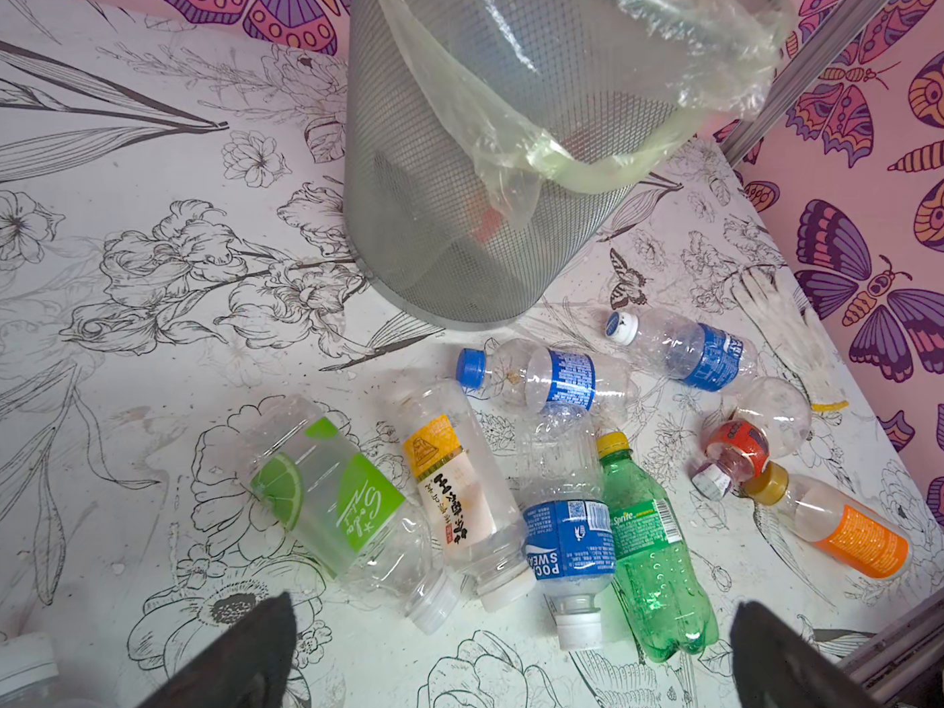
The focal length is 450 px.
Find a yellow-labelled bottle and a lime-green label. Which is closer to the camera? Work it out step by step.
Yellow-labelled bottle: pixel (816, 510), depth ~ 44.3 cm
Lime-green label: pixel (646, 530), depth ~ 34.5 cm
Depths: 34.5 < 44.3
Closer to the camera: lime-green label
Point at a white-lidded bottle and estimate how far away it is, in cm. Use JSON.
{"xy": [458, 474], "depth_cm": 31.0}
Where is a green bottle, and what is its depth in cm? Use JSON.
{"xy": [659, 592], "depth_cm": 32.9}
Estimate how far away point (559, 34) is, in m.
0.194
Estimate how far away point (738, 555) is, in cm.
44.1
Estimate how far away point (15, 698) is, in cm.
19.7
